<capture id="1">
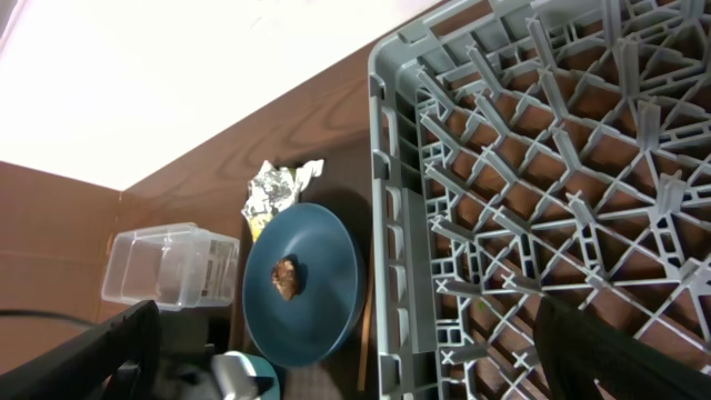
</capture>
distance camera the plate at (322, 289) 479 millimetres from the camera.
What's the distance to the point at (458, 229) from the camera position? That's 353 millimetres.
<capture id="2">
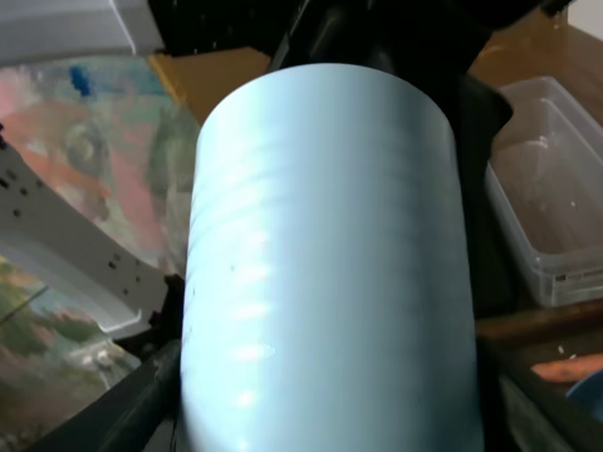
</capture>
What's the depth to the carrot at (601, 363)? It's about 342 millimetres away.
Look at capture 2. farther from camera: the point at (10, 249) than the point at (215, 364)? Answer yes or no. yes
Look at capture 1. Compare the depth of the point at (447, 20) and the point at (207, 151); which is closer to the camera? It looks like the point at (447, 20) is nearer.
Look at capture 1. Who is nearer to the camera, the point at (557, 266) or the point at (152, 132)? Should be the point at (557, 266).
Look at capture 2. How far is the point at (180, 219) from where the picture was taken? Somewhere near 1081 millimetres.
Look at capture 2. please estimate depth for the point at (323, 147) The camera is 83 millimetres from the point at (323, 147).
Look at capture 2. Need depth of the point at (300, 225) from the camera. Looks like 78 millimetres.
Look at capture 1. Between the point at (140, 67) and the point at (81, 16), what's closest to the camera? The point at (81, 16) is closer.
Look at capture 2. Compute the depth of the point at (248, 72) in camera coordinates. 842 millimetres.
